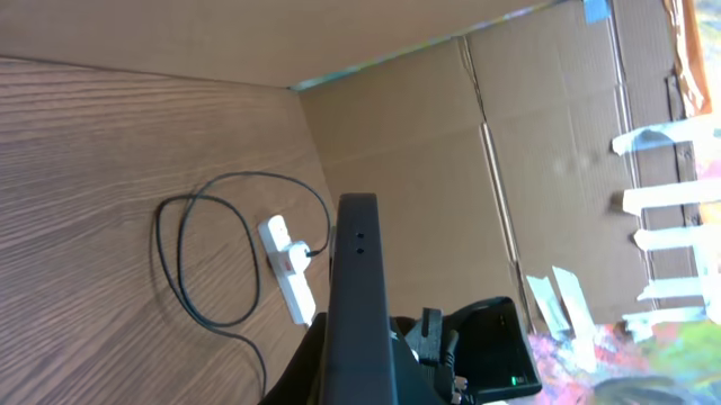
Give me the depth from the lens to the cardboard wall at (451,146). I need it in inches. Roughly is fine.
~36in
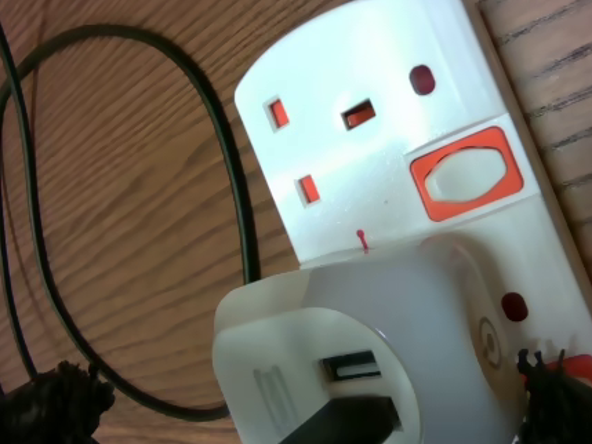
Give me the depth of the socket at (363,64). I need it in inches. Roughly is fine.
~4in
